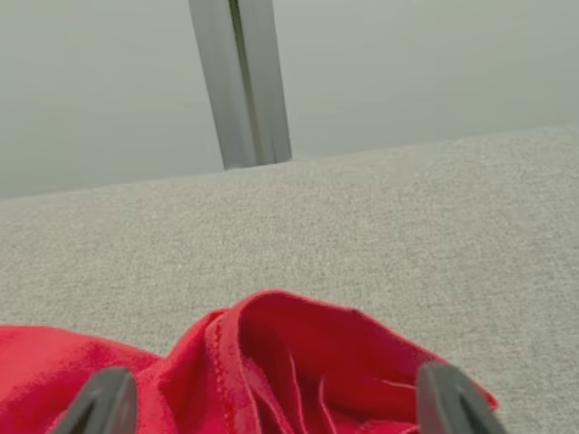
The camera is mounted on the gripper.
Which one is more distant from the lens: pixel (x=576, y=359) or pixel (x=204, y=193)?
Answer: pixel (x=204, y=193)
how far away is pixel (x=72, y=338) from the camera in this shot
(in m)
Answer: ~0.222 m
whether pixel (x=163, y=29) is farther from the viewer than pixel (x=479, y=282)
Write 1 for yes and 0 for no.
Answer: 1
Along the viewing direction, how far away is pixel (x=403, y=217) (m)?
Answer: ~0.358 m
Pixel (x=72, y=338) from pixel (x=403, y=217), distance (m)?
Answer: ~0.189 m
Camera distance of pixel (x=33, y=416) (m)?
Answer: ~0.200 m
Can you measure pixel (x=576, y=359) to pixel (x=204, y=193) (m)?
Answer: ~0.242 m
